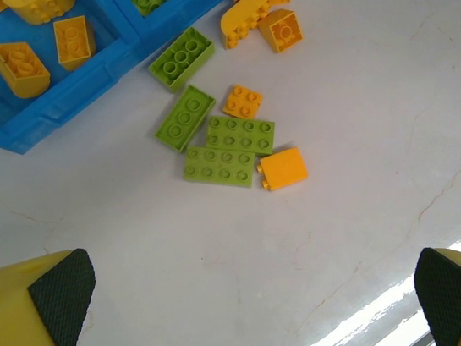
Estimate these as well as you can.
**Question:** Find the left/right offset of the yellow brick at (74, 37) relative to the tips of the gripper.
**Answer:** Should be 17.9 cm to the left.

**Question:** In the left-right direction, how far is the lime brick at (191, 50) from the fingers?
**Answer:** 6.2 cm to the left, roughly.

**Question:** Tool tip moves 10 cm along its heading. Still short of the yellow brick at (74, 37) afterwards? (Y/N)
**Answer:** Y

